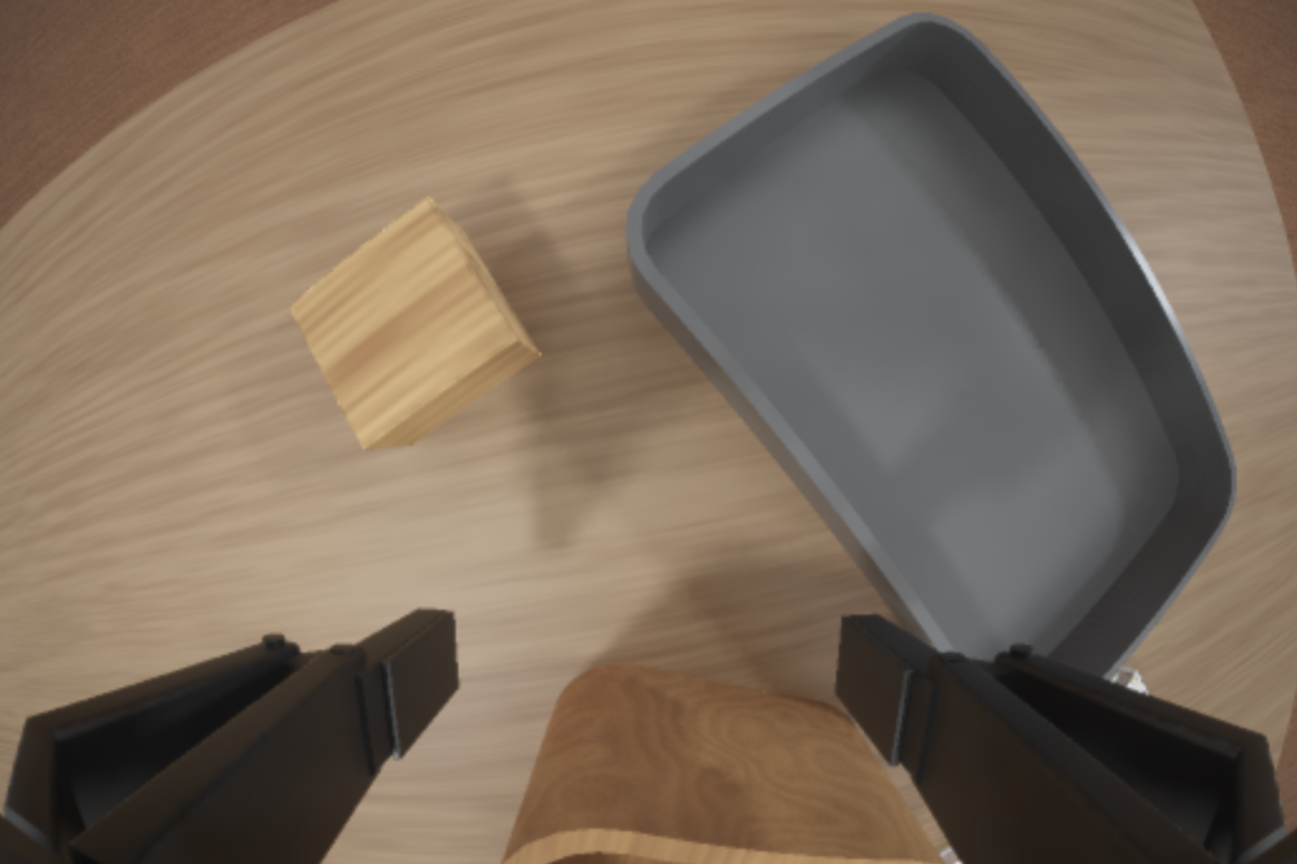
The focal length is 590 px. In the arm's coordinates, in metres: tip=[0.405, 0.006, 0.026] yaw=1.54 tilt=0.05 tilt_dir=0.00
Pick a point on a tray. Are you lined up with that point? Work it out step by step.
Tray: at (945, 346)
Spot straight below the gripper: (648, 596)
Error right in the picture: about 0.095 m
Error up in the picture: about 0.080 m
Picture right, in the arm's axes = (cos(yaw), sin(yaw)) = (cos(1.54), sin(1.54)) = (0.031, 1.000)
Picture up, in the arm's axes = (-sin(yaw), cos(yaw)) = (-1.000, 0.031)
Move = error right * picture right + error up * picture up = 0.095 * (0.031, 1.000) + 0.080 * (-1.000, 0.031) = (-0.077, 0.097) m
New position = tip + move = (0.405, 0.006) + (-0.077, 0.097) = (0.328, 0.103) m
Length of the move = sqrt((-0.077)^2 + 0.097^2) = 0.124 m
Lined up (within 0.02 m)? 0.124 >= 0.02, so no
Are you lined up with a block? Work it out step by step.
Block: at (411, 328)
Spot straight below the gripper: (648, 596)
Error right in the picture: about -0.060 m
Error up in the picture: about 0.077 m
Picture right, in the arm's axes = (cos(yaw), sin(yaw)) = (cos(1.54), sin(1.54)) = (0.031, 1.000)
Picture up, in the arm's axes = (-sin(yaw), cos(yaw)) = (-1.000, 0.031)
Move = error right * picture right + error up * picture up = -0.060 * (0.031, 1.000) + 0.077 * (-1.000, 0.031) = (-0.079, -0.058) m
New position = tip + move = (0.405, 0.006) + (-0.079, -0.058) = (0.326, -0.052) m
Length of the move = sqrt((-0.079)^2 + (-0.058)^2) = 0.098 m
Lined up (within 0.02 m)? 0.098 >= 0.02, so no
